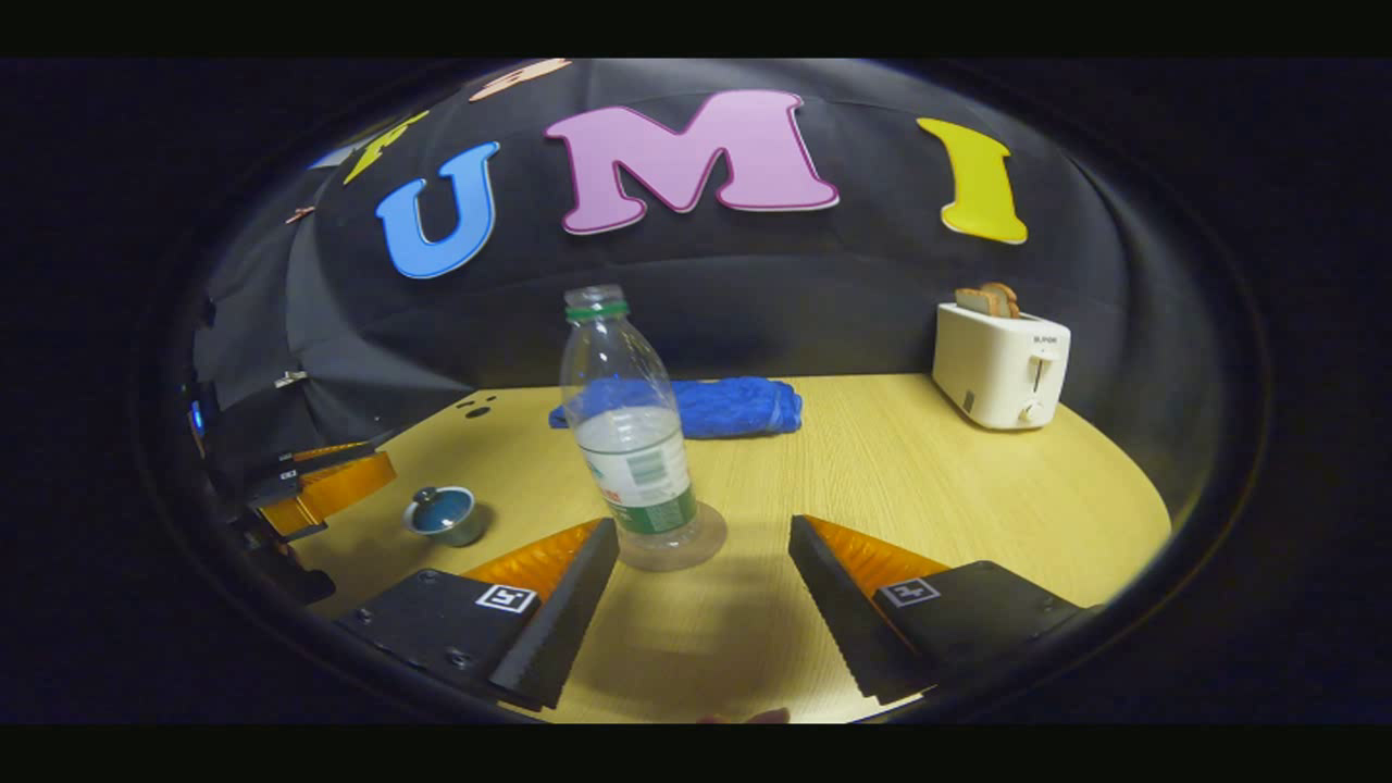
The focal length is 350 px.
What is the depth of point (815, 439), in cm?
39.1
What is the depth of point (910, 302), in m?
0.498
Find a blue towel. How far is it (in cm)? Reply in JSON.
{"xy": [770, 411], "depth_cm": 39.9}
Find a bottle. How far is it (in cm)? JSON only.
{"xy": [616, 387], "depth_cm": 17.4}
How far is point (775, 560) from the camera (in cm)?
22.9
